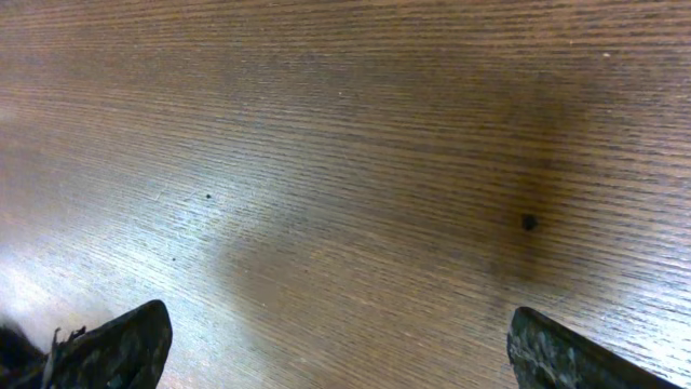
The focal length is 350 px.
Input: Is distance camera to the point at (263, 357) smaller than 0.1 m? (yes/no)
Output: no
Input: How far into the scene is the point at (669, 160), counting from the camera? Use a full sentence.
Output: The camera's distance to the point at (669, 160) comes out to 0.088 m.
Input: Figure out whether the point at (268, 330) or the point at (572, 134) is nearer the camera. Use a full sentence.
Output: In the depth comparison of the point at (572, 134) and the point at (268, 330), the closer one is the point at (572, 134).
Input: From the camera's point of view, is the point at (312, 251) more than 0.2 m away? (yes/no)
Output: no
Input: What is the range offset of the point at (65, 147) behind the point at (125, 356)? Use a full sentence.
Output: The point at (65, 147) is more remote from the camera than the point at (125, 356) by 0.164 m.
